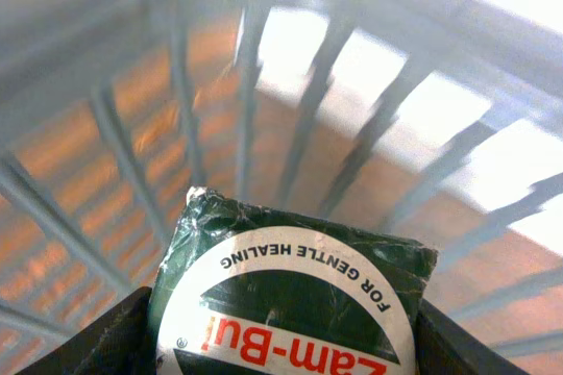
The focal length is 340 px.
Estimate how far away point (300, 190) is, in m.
0.226
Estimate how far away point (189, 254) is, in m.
0.077
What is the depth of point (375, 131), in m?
0.161
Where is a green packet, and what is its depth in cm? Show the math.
Position in the image: (288, 292)
Endpoints: (157, 276), (413, 325)
Span in the image = √((413 − 157)² + (325 − 276)²) = 261 px
True span ≈ 5.8 cm
Distance from the camera = focal length × true span ÷ span in the image = 340 × 5.8 ÷ 261 = 7.6 cm
